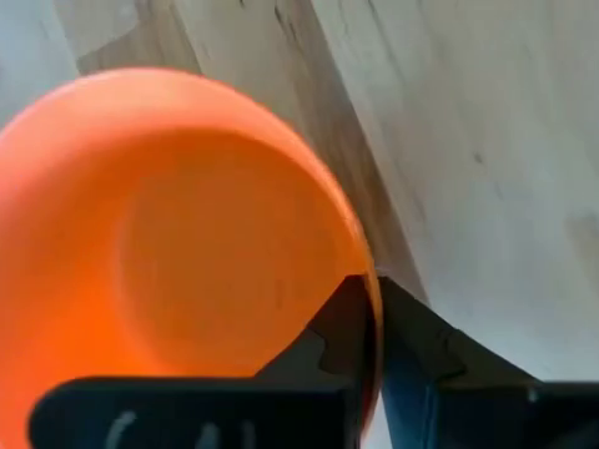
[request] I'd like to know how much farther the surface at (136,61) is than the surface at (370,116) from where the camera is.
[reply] roughly 2.2cm
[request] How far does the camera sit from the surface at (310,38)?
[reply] roughly 13.3cm
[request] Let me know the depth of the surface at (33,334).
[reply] roughly 13.1cm
